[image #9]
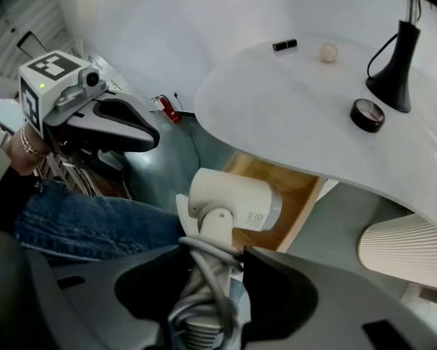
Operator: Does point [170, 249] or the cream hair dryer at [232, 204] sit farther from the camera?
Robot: The cream hair dryer at [232, 204].
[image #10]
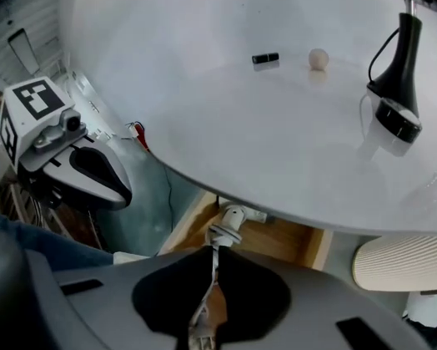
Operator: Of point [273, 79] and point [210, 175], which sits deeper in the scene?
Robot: Point [273, 79].
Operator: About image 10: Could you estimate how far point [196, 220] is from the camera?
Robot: 22.3 cm.
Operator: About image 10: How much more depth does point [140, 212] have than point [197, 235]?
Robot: 90.9 cm.
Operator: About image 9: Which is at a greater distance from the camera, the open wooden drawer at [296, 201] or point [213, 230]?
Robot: The open wooden drawer at [296, 201].
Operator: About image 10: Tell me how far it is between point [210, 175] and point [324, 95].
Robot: 16.5 cm.
